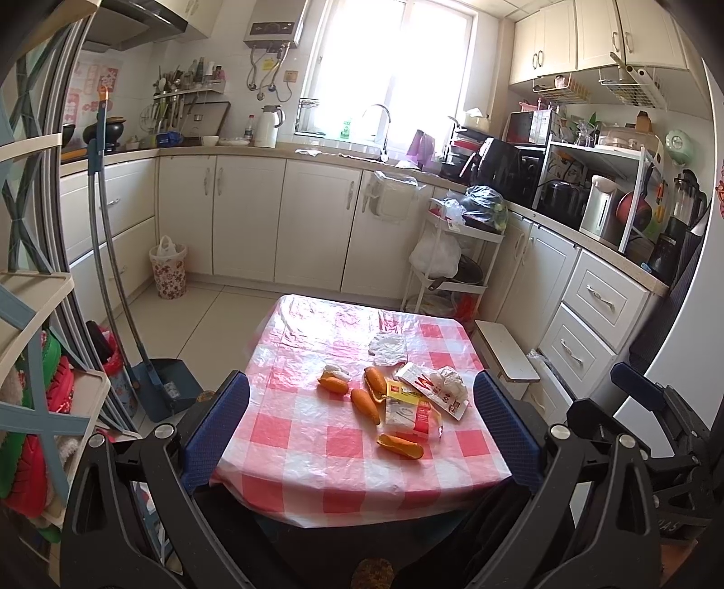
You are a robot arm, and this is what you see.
- white tissue wad (x, y): x=336, y=372
- distance camera to the small table at x=281, y=480: 29.6cm
- farther item, the surface at x=310, y=84 vs the lined flower-patterned waste bin: the surface at x=310, y=84
- proximity winner the surface at x=281, y=472 vs the surface at x=533, y=305: the surface at x=281, y=472
